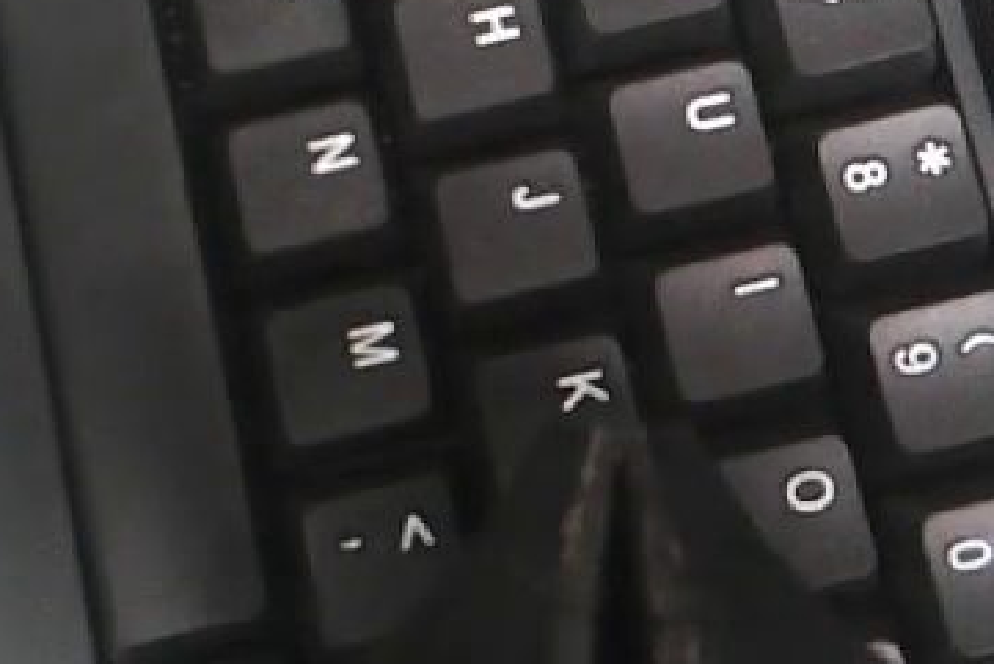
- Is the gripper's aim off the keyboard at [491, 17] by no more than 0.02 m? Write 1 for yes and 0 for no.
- 0
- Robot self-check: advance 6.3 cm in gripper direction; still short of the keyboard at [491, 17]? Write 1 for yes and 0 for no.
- 0
